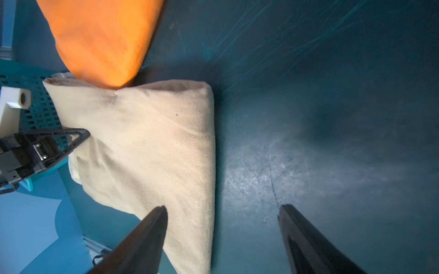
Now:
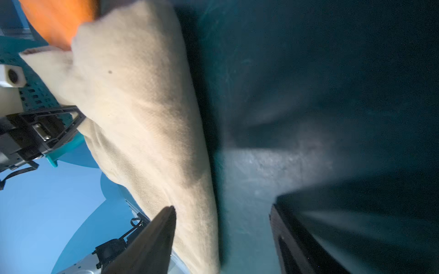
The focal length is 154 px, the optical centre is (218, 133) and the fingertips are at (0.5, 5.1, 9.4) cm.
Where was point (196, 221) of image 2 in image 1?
[202, 215]
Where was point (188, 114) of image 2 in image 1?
[212, 139]
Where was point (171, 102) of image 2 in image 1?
[206, 132]
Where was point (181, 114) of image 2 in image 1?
[209, 138]
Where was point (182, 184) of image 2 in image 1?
[200, 184]
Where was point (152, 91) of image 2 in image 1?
[199, 126]
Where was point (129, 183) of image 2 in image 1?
[134, 196]
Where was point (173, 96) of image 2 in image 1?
[207, 129]
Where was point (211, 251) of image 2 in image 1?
[208, 245]
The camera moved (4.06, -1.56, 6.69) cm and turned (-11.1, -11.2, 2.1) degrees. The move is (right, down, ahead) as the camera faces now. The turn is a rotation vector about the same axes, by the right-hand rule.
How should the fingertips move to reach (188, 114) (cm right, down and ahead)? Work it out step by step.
In image 1: (212, 139)
Lens distortion: small
Corrected for the turn = (212, 139) rotated by (11.1, 11.2, -2.1) degrees = (242, 108)
Disparity in x = 242 − 188 = 54 px
Pixels from centre = 242 − 218 = 24 px
Depth = (focal length × move right − pixels from centre × move ahead) ÷ disparity = (154 × 4.06 − 24 × 6.69) ÷ 54 = (625.24 − 160.56) ÷ 54 = 464.68 ÷ 54 = 8.6 cm
Right of the camera = (x − centre x) × depth ÷ focal length = (188 − 218) × 8.6 ÷ 154 = -1.7 cm
Down from the camera = (y − centre y) × depth ÷ focal length = (114 − 133) × 8.6 ÷ 154 = -1.1 cm
From the fingertips = (right, down, depth) − fingertips = (-1.7, -1.1, 8.6) − (0.5, 5.1, 9.4) = (-2.2, -6.2, -0.8) cm
Would the fingertips close on that exact spot? no
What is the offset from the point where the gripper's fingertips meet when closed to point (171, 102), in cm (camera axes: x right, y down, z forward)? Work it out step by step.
In image 1: (206, 132)
Lens distortion: small
Corrected for the turn = (206, 132) rotated by (11.1, 11.2, -2.1) degrees = (236, 101)
Disparity in x = 236 − 171 = 65 px
Pixels from centre = 236 − 218 = 18 px
Depth = (focal length × move right − pixels from centre × move ahead) ÷ disparity = (154 × 4.06 − 18 × 6.69) ÷ 65 = (625.24 − 120.42) ÷ 65 = 504.82 ÷ 65 = 7.8 cm
Right of the camera = (x − centre x) × depth ÷ focal length = (171 − 218) × 7.8 ÷ 154 = -2.4 cm
Down from the camera = (y − centre y) × depth ÷ focal length = (102 − 133) × 7.8 ÷ 154 = -1.6 cm
From the fingertips = (right, down, depth) − fingertips = (-2.4, -1.6, 7.8) − (0.5, 5.1, 9.4) = (-2.9, -6.7, -1.6) cm
Would the fingertips close on that exact spot? no
